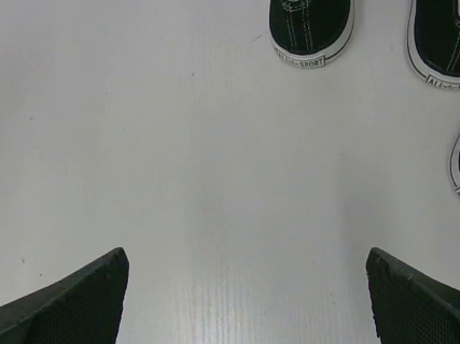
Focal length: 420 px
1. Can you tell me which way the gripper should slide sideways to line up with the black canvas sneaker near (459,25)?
right
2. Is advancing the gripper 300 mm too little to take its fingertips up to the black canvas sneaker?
no
